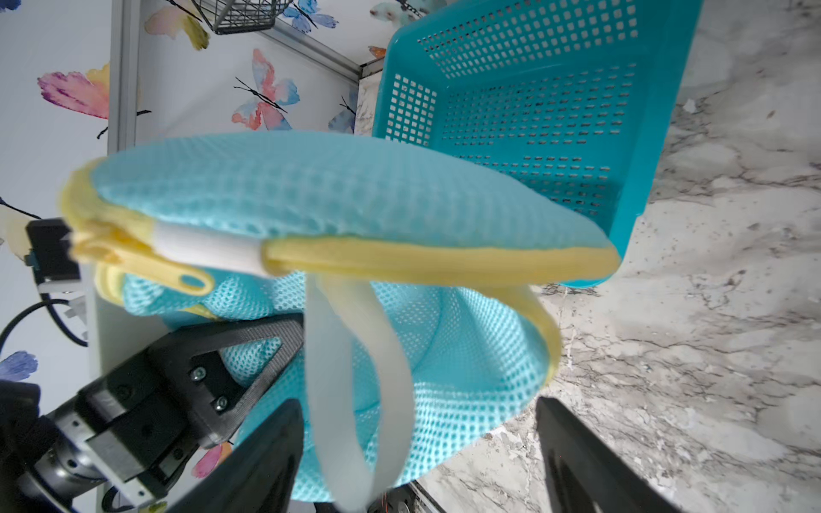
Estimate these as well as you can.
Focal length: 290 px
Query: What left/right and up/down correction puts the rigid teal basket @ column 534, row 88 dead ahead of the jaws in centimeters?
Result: right 15.3 centimeters; up 10.2 centimeters
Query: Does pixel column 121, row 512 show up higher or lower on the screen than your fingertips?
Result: lower
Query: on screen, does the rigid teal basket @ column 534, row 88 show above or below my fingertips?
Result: above
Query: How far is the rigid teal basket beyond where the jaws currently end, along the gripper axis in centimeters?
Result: 35.8 centimeters
